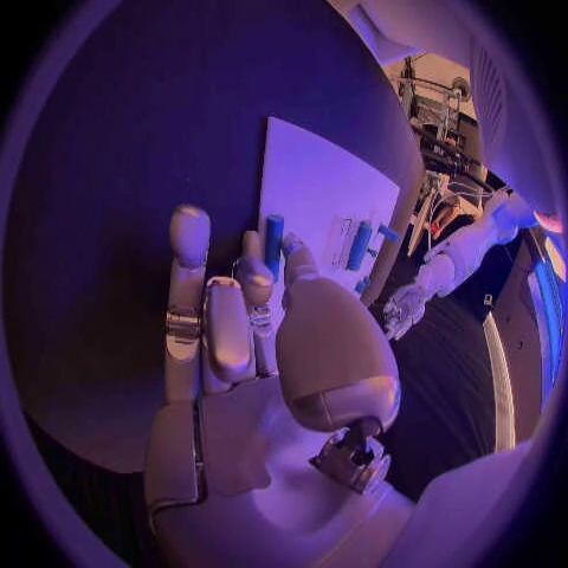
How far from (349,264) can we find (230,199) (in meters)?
0.191

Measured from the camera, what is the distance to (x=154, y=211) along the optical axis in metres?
0.078

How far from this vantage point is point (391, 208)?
316 millimetres

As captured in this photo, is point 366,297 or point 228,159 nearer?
point 228,159

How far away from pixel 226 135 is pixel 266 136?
31mm

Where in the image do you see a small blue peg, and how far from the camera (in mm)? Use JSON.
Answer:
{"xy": [273, 240], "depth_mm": 130}

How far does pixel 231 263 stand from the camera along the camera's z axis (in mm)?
133

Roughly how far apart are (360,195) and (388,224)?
217mm

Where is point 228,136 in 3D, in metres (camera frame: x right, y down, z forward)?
(-0.034, -0.078, 0.085)

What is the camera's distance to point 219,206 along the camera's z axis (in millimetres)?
105

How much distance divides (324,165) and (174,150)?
13.5 cm

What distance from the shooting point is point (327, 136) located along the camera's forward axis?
128 mm

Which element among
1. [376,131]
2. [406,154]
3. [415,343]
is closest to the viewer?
[376,131]

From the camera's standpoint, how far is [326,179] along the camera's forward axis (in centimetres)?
15.2

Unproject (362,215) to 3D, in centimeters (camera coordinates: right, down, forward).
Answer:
(13.5, -8.9, 23.2)

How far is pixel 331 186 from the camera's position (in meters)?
0.161

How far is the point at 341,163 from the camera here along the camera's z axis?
0.505ft

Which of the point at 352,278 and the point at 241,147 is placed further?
the point at 352,278
